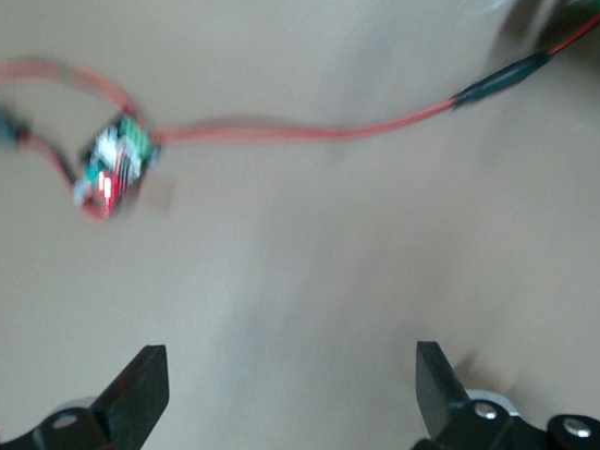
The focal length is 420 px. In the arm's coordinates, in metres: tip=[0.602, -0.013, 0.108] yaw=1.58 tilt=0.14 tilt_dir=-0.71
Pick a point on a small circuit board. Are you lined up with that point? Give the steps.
Small circuit board: pixel (117, 160)
Where the gripper would land: (322, 252)
Offset right in the image: about -0.129 m
Offset up in the image: about 0.064 m
Image right, in the arm's axes = (cos(yaw), sin(yaw)) = (cos(1.58), sin(1.58)) = (-0.009, 1.000)
Image up, in the arm's axes = (-sin(yaw), cos(yaw)) = (-1.000, -0.009)
Move = offset right * image right + offset up * image up = -0.129 * (-0.009, 1.000) + 0.064 * (-1.000, -0.009) = (-0.063, -0.130) m
Goal = tip + move = (0.602, -0.013) + (-0.063, -0.130) = (0.539, -0.143) m
Distance to move = sqrt((-0.063)^2 + (-0.130)^2) = 0.144 m
Lined up (within 0.02 m)? 0.144 >= 0.02, so no
